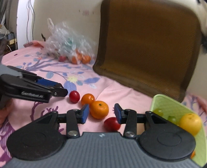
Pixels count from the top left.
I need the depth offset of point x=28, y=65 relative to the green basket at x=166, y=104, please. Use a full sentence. Relative to the camera, point x=28, y=65 is deeper than the green basket at x=166, y=104 by 10.9 cm.
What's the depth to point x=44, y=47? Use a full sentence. Judging by eye, point x=44, y=47 is 35.4 cm from the camera.
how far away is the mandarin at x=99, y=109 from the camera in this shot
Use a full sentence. Relative to the camera, the mandarin at x=99, y=109 sits at a depth of 16.4 cm.
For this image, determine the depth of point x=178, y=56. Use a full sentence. In camera coordinates, point x=178, y=56 has a depth of 22.7 cm.
